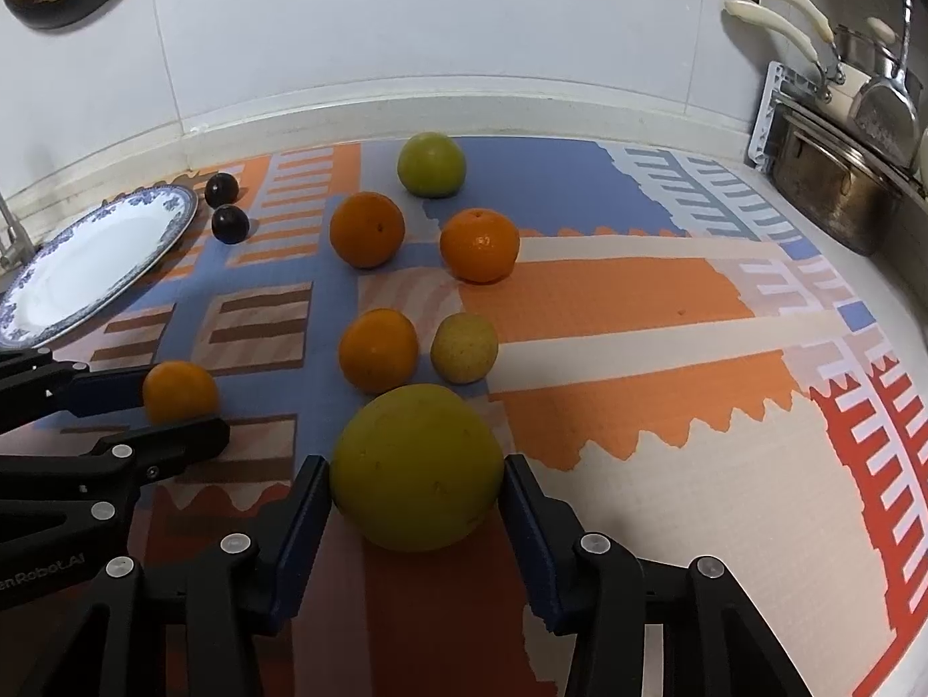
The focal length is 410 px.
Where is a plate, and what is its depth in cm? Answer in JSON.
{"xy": [94, 260], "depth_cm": 25.9}
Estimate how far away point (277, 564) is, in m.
0.070
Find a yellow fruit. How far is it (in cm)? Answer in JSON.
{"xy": [416, 465], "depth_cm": 9.9}
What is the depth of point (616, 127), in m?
0.372
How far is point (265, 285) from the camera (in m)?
0.218
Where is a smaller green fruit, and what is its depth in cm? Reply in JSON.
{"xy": [432, 166], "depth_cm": 25.4}
